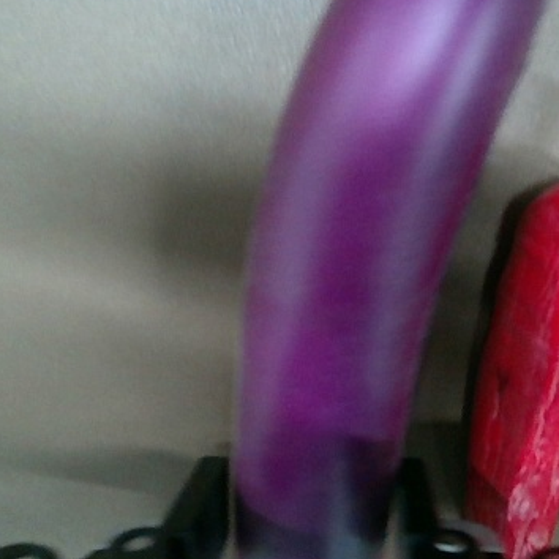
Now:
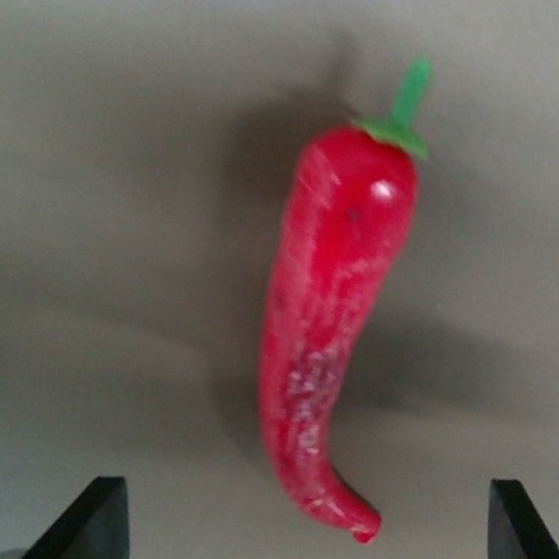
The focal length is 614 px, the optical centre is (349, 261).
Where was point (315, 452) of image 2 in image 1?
hidden
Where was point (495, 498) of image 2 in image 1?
on the gripper
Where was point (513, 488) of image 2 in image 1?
on the gripper
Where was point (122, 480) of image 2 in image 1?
on the gripper
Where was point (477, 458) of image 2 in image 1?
out of view
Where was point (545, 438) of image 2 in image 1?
out of view
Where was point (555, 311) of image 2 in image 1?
out of view
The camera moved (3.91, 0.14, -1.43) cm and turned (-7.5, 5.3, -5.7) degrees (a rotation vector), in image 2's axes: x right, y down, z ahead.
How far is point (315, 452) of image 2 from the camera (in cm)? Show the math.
Match in image 1: hidden, so can't triangulate
Depth by eye ≈ 19.0 cm
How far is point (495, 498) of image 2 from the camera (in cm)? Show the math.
Match in image 1: it moves with the camera, so can't triangulate
Depth by eye ≈ 14.1 cm
